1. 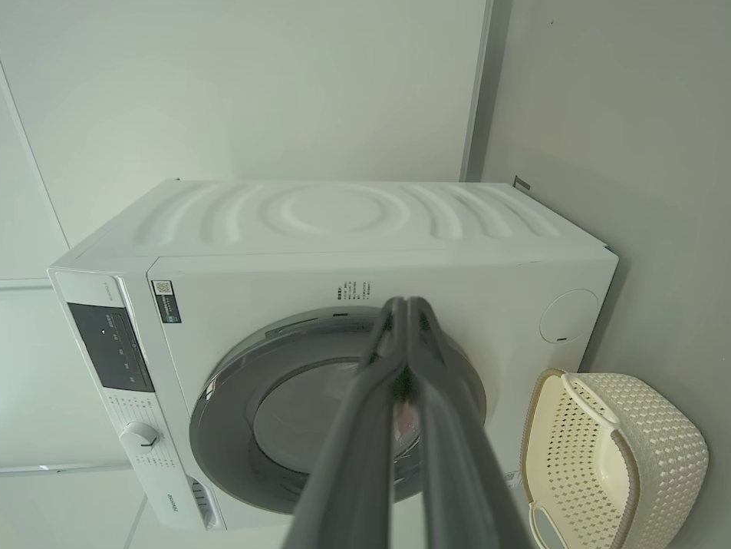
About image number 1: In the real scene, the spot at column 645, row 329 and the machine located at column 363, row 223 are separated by 45 centimeters, point to point.
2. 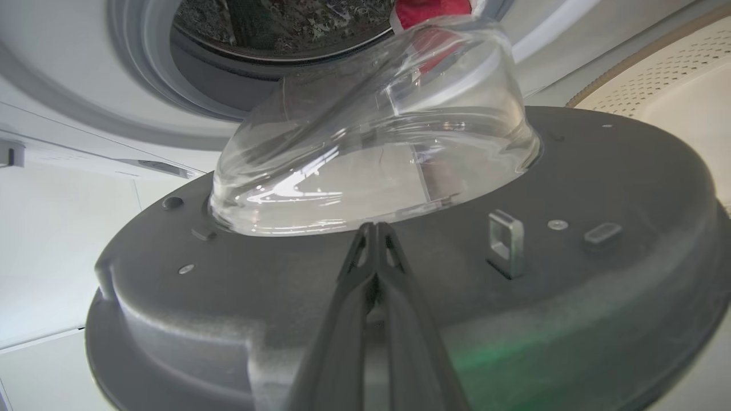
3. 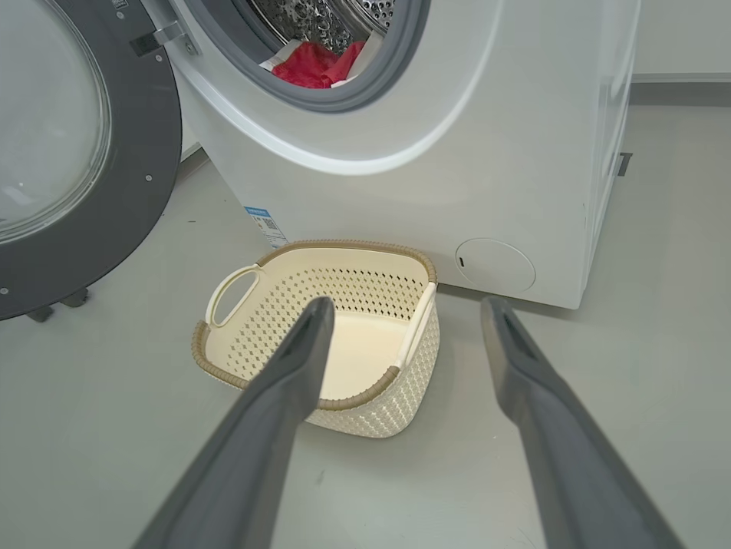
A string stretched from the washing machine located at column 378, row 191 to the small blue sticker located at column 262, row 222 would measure 30 centimeters.
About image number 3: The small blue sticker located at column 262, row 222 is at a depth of 69 centimeters.
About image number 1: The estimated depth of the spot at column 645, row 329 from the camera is 52 centimeters.
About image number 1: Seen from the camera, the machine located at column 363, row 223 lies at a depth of 59 centimeters.
